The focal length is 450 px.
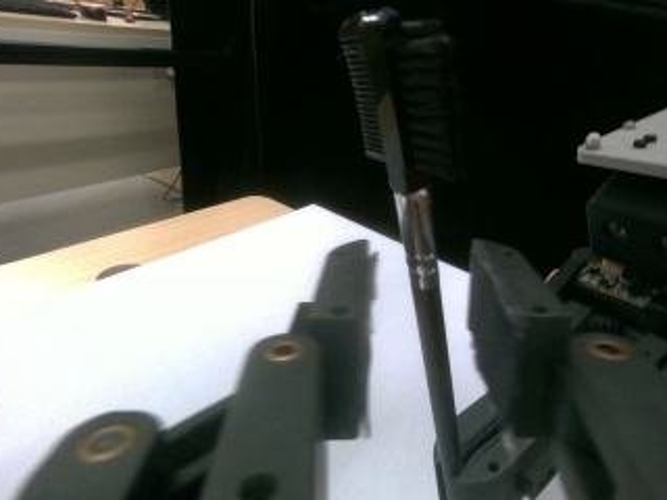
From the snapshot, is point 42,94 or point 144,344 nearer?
point 144,344

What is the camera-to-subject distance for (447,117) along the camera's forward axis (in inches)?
2.64

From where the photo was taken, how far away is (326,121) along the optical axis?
1222mm

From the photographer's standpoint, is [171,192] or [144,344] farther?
[171,192]

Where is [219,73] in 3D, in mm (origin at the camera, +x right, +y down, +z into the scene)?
(-307, -482, 1267)

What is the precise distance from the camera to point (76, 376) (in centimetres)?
31.1

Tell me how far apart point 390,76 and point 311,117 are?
1.23 metres

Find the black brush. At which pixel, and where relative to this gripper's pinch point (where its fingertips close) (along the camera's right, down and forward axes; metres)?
[401,98], offset (-0.010, -0.032, -0.039)

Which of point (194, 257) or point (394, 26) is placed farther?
point (194, 257)

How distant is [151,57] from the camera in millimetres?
1105

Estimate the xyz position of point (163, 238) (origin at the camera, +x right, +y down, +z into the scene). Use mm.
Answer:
(-187, -13, 521)

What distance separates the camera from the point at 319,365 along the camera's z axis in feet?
0.23

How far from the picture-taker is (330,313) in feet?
0.26

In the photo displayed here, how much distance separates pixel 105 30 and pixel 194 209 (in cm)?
55.6

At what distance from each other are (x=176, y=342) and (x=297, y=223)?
0.24 meters

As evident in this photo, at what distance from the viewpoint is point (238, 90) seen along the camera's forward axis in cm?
132.3

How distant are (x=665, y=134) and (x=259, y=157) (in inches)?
54.72

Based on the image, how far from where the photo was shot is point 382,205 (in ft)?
3.87
